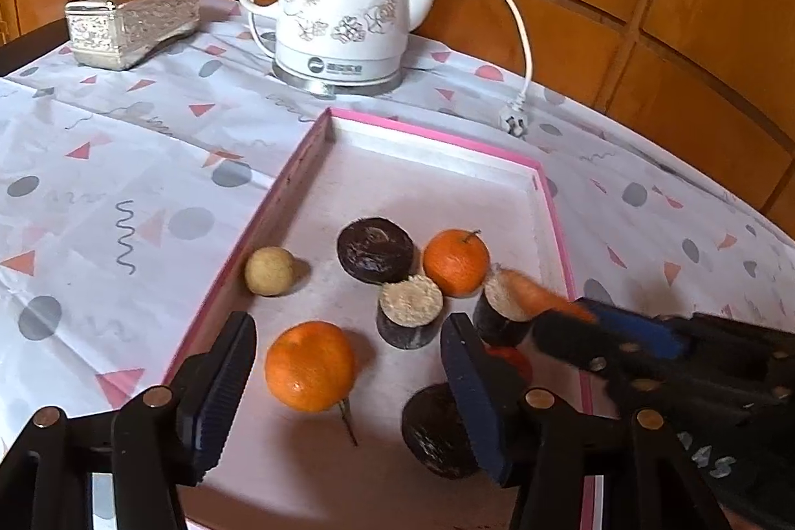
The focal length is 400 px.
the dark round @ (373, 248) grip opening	0.044 metres
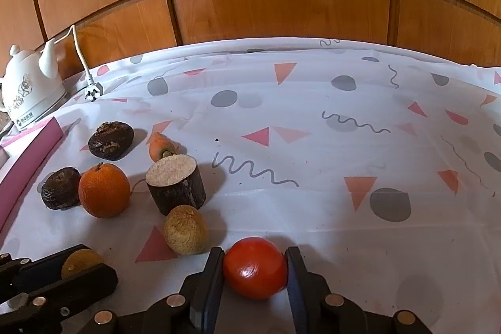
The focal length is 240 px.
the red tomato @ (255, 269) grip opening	0.029 metres
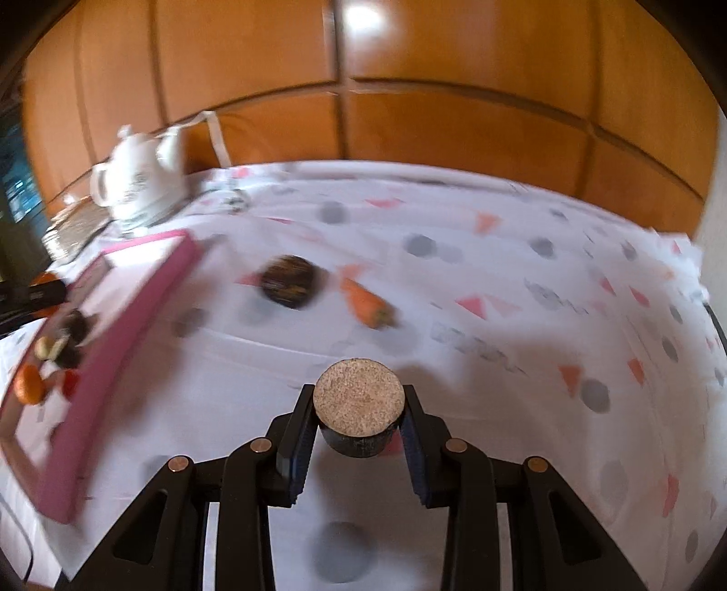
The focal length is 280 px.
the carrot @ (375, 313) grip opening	0.020 metres
